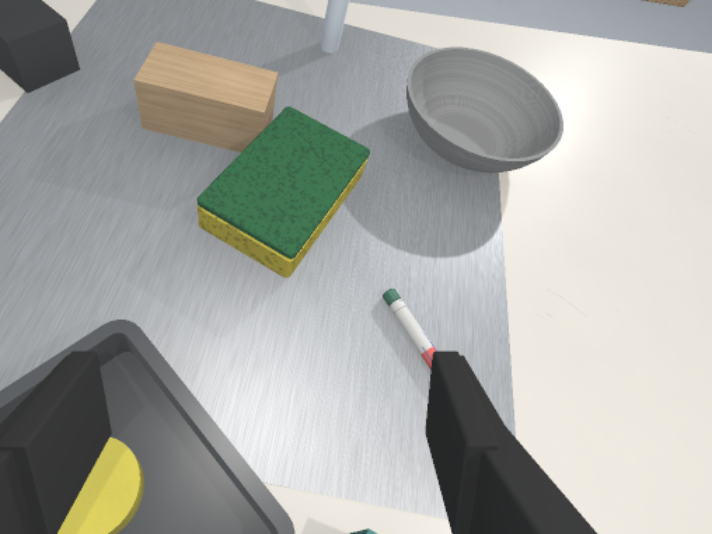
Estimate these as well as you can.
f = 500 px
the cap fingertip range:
0.157 m.
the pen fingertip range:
0.205 m.
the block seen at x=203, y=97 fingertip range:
0.267 m.
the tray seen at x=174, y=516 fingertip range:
0.165 m.
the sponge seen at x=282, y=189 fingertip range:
0.218 m.
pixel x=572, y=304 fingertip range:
0.307 m.
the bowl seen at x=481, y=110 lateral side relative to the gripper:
Right.
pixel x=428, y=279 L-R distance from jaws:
Right: 0.089 m.
